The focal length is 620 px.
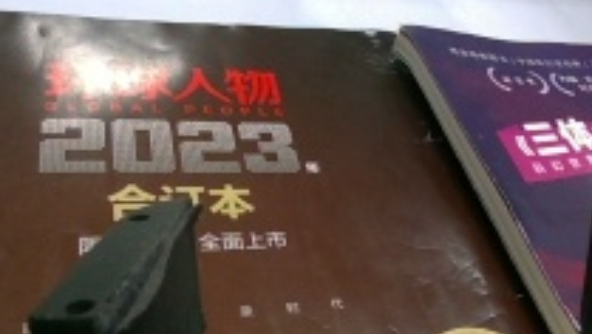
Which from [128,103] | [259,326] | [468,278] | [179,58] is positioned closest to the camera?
[259,326]

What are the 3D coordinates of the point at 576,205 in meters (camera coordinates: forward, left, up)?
(0.202, -0.096, -0.013)

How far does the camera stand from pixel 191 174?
192 millimetres

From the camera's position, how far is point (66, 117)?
19.7 centimetres

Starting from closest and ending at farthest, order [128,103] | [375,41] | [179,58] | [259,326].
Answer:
[259,326], [128,103], [179,58], [375,41]

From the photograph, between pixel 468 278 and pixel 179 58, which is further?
pixel 179 58

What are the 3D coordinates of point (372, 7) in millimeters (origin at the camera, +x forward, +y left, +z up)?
(292, -37, 76)

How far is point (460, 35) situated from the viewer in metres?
0.255

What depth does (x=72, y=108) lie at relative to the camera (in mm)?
201

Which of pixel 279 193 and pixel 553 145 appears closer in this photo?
pixel 279 193

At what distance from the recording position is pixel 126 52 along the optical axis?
0.739ft

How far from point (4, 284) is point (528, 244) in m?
0.144

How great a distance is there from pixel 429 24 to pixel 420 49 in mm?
62

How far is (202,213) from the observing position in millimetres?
182

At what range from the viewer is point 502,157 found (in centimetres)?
20.7

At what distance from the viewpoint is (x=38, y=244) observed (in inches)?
6.45

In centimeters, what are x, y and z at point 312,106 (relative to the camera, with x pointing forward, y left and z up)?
(22.7, -0.7, 2.2)

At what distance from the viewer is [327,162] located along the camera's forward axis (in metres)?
0.208

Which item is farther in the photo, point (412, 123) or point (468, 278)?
point (412, 123)

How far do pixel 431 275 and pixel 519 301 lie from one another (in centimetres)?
2.9

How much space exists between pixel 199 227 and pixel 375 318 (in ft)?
0.184

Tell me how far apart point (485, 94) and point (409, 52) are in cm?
3.4
